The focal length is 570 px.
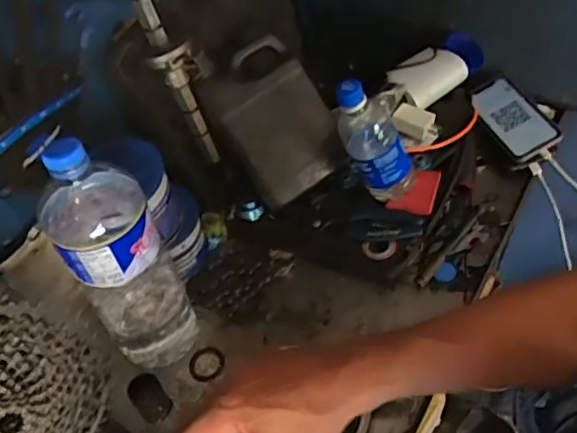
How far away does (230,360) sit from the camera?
26.32 inches

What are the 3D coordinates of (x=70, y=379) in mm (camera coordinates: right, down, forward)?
(-217, 163, 584)

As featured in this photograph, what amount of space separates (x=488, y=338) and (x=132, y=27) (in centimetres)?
45.4

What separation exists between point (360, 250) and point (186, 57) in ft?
0.965

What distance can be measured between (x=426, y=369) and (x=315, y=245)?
0.335m

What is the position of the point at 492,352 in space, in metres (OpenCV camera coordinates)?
(0.150, 0.100, 0.410)

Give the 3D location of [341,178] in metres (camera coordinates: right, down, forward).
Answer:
(0.071, -0.050, 0.759)

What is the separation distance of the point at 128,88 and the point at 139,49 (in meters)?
0.046

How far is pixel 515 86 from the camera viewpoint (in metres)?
0.835

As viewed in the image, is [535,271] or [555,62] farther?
[535,271]

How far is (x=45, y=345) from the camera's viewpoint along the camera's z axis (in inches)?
22.60

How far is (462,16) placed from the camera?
90.3 cm

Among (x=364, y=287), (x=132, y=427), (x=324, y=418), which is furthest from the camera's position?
(x=364, y=287)

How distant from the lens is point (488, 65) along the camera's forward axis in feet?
2.747

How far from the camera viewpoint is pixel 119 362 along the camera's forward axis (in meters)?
0.658

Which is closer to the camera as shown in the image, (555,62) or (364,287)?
(364,287)

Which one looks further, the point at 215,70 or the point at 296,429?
the point at 215,70

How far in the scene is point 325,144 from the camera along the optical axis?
73.9 cm

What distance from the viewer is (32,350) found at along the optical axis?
0.563 m

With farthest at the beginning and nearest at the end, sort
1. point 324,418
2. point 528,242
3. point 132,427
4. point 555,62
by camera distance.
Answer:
point 528,242 > point 555,62 > point 132,427 > point 324,418

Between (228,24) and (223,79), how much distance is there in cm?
15.2

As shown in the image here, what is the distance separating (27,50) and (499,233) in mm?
573

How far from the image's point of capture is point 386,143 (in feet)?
2.158
